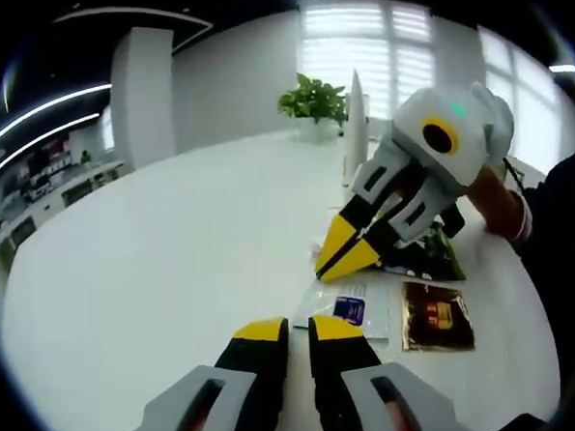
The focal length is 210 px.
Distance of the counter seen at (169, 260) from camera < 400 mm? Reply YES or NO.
YES
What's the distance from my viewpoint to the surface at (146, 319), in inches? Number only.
4.7
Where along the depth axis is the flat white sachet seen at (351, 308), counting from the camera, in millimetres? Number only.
131
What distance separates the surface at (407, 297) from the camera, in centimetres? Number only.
13.2
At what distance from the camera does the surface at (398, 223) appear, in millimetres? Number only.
139
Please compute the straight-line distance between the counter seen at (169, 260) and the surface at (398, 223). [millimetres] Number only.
217
